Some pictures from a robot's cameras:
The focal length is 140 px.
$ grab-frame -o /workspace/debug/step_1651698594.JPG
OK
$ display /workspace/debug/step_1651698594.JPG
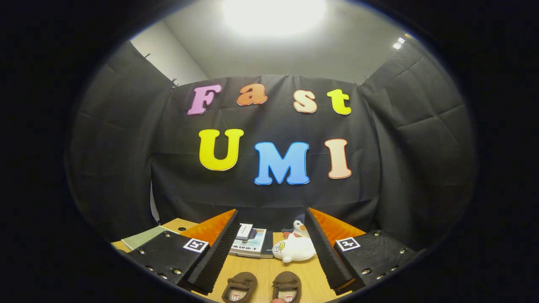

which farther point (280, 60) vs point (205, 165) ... point (280, 60)
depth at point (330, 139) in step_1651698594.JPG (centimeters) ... 88
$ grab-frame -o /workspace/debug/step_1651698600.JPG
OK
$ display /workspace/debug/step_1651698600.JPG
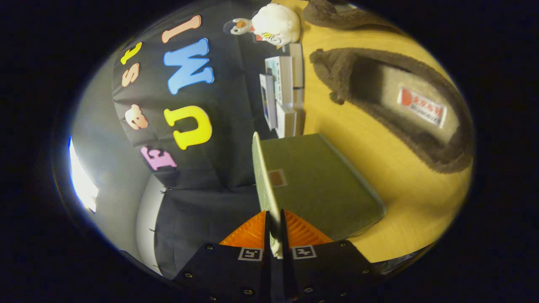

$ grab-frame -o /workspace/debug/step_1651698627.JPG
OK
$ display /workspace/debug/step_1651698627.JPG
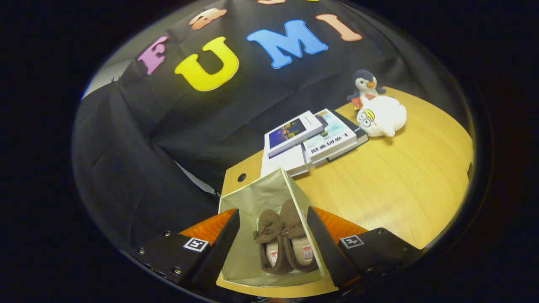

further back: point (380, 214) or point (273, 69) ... point (273, 69)
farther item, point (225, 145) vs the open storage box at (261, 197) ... point (225, 145)
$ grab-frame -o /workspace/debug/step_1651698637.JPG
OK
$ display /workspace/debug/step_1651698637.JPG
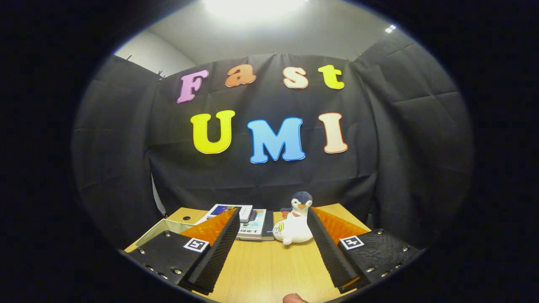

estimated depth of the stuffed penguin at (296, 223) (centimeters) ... 50
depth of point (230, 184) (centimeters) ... 88
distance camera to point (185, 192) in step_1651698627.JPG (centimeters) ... 76
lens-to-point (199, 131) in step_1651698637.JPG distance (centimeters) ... 86
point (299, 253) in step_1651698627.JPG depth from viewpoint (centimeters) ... 25
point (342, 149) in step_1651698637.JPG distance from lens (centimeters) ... 83
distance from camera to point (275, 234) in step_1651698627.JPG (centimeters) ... 30
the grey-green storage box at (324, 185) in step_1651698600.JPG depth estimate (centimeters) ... 19
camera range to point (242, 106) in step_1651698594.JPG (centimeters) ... 96
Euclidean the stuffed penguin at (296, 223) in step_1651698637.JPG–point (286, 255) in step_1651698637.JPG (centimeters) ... 17
